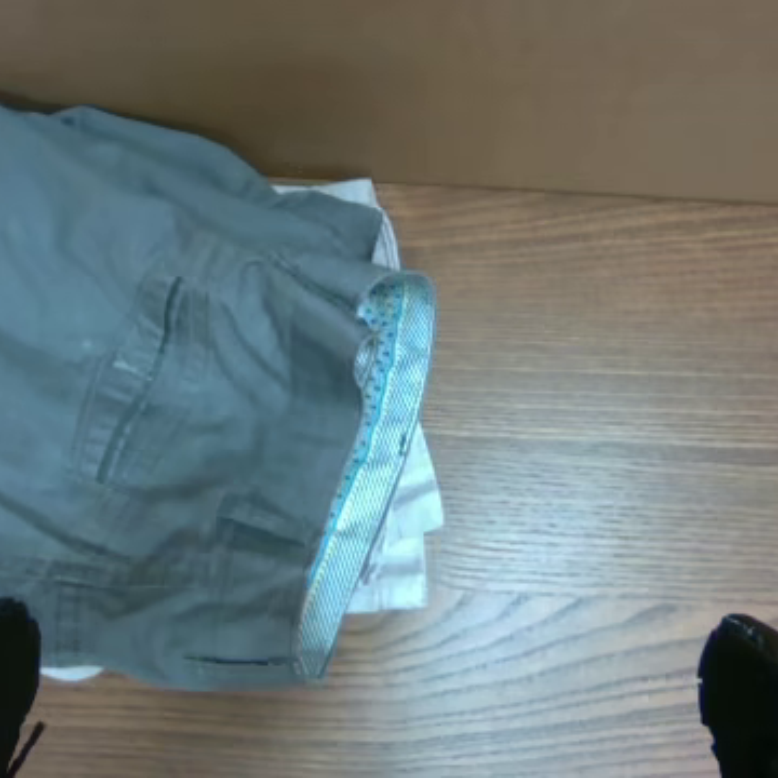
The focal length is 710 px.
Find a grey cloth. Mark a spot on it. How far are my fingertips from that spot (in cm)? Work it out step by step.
Where the fingertips would meet: at (366, 639), depth ≈ 9.5 cm
Grey cloth: at (152, 359), depth ≈ 35.9 cm
Forward = object depth - fingertip depth = 35.9 - 9.5 = 26.4 cm
Right of the fingertips ≈ -11.2 cm
Down from the fingertips ≈ -4.9 cm
Distance = √(forward² + right² + down²) = √(26.4² + (-11.2)² + (-4.9)²) = 29.1 cm
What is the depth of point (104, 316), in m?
0.351
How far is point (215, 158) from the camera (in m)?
0.369
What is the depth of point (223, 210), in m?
0.344
